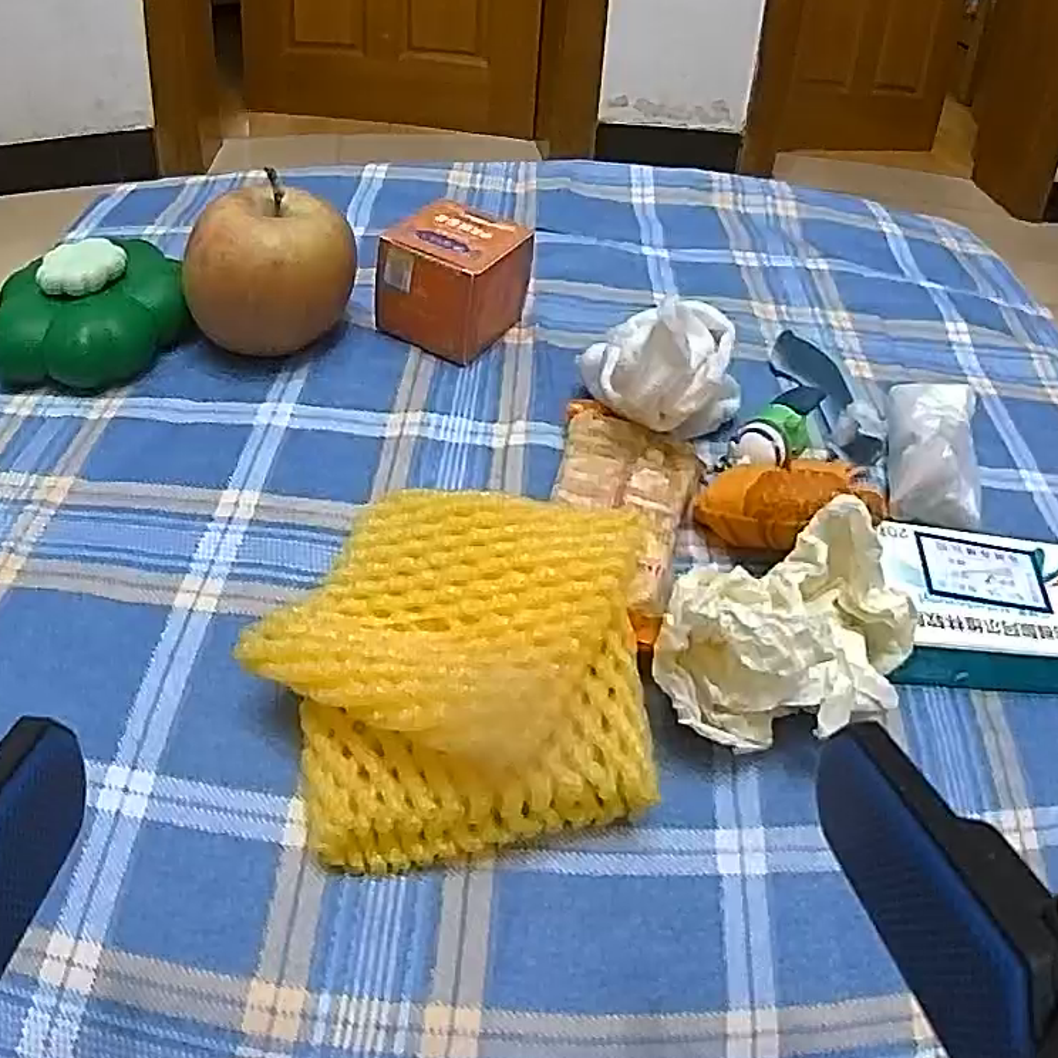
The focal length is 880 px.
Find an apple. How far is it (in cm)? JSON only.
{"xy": [266, 255], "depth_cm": 30.4}
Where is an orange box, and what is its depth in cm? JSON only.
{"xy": [455, 268], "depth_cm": 31.3}
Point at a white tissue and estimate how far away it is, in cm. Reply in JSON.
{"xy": [811, 634], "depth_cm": 18.9}
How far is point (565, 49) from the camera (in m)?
1.74
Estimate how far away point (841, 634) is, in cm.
20.4
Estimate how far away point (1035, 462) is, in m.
0.31
